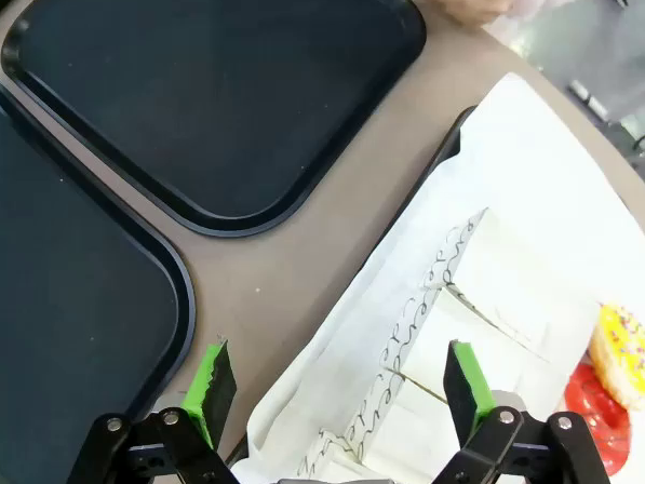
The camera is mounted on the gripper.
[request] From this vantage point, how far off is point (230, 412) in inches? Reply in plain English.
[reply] The scene depth at point (230, 412) is 9.1 in.
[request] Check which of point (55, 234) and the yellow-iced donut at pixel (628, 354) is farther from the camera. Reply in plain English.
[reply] Of point (55, 234) and the yellow-iced donut at pixel (628, 354), the more distant from the viewpoint is point (55, 234).
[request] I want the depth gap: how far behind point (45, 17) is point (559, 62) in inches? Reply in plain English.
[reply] Taking point (45, 17) as the reference, point (559, 62) is farther away by 42.9 in.
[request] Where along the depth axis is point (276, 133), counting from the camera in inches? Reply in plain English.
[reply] The photo places point (276, 133) at a depth of 10.4 in.
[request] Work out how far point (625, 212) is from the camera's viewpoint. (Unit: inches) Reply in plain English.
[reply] The camera sees point (625, 212) at a depth of 10.6 in.
